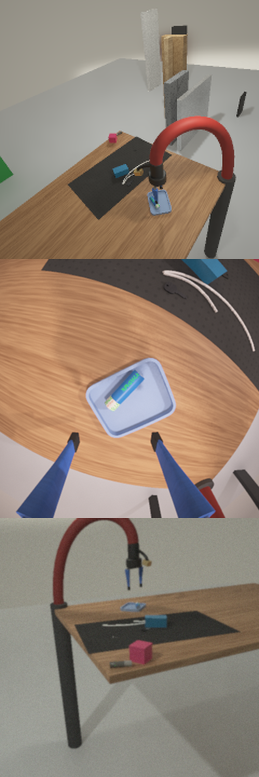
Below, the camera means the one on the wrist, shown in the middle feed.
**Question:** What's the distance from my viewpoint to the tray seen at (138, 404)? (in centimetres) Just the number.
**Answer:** 22.6

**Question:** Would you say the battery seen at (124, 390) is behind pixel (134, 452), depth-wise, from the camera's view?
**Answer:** No

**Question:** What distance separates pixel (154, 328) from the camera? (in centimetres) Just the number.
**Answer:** 19.9

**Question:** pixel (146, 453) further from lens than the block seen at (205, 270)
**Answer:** Yes

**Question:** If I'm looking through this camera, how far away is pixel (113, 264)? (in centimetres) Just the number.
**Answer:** 16.3

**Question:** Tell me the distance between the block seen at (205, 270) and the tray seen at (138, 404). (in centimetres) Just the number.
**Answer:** 27.7

